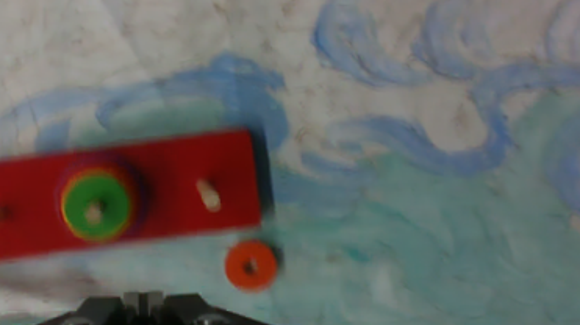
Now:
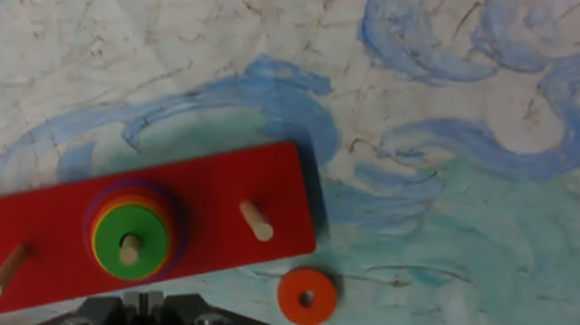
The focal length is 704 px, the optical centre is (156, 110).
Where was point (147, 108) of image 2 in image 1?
[120, 92]
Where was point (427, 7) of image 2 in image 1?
[374, 18]
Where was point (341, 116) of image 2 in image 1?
[292, 109]
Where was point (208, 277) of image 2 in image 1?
[165, 244]
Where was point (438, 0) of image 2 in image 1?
[383, 12]
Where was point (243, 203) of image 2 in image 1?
[199, 181]
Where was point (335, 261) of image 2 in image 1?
[277, 236]
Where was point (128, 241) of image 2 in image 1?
[94, 207]
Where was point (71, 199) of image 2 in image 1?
[46, 169]
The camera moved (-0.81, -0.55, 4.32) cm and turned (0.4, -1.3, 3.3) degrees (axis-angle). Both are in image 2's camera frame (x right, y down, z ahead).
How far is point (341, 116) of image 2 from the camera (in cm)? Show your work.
In image 1: (292, 109)
Lens distortion: small
Without the rotation = (292, 109) rotated by (-0.4, 1.3, -3.3) degrees = (308, 106)
Shift in x = 308 − 341 = -33 px
Pixels from centre = 308 − 156 = 152 px
Depth = (focal length × move right − pixels from centre × move ahead) / shift = (704 × (-0.81) − 152 × 4.32) / (-33) = (-570.24 − 656.64) / (-33) = -1226.88 / (-33) = 37.2 cm
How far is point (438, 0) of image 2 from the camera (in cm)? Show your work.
In image 1: (383, 12)
Lens distortion: small
Without the rotation = (383, 12) rotated by (-0.4, 1.3, -3.3) degrees = (395, 3)
Shift in x = 395 − 438 = -43 px
Pixels from centre = 395 − 156 = 239 px
Depth = (focal length × move right − pixels from centre × move ahead) / shift = (704 × (-0.81) − 239 × 4.32) / (-43) = (-570.24 − 1032.48) / (-43) = -1602.72 / (-43) = 37.3 cm
